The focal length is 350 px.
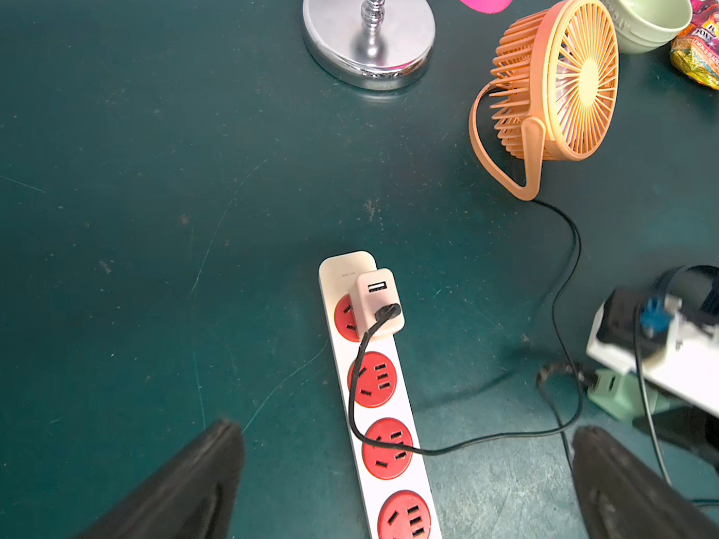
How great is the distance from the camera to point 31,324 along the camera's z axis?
0.933ft

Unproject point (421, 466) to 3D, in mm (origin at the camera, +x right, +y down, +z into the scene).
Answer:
(46, 129, 248)

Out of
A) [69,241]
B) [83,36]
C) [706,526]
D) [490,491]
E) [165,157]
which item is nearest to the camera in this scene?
[706,526]

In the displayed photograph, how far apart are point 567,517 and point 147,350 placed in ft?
1.144

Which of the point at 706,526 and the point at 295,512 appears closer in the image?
the point at 706,526

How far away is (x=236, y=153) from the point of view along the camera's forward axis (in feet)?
1.076

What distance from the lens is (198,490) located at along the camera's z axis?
8.5 centimetres

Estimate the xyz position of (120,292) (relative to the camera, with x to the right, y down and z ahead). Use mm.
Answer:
(-176, 15, 293)

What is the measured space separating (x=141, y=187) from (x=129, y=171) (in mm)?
17

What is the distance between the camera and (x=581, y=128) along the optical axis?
10.97 inches

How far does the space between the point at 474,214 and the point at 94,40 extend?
0.384 m

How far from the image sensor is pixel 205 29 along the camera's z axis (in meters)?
0.358

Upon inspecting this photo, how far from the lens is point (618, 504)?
0.237ft

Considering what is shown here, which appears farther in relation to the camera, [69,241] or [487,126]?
[487,126]

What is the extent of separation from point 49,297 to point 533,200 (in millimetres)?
416

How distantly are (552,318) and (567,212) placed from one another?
0.366 ft

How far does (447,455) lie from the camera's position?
27.7 cm

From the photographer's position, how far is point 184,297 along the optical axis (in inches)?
11.59

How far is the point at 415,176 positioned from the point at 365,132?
65 mm

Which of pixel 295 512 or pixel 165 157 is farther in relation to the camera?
pixel 165 157

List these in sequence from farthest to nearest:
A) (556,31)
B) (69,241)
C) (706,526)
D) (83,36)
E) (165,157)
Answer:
1. (83,36)
2. (165,157)
3. (69,241)
4. (556,31)
5. (706,526)

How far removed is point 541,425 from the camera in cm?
28.6

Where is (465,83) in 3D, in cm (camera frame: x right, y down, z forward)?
(12.1, -19.8, 36.9)
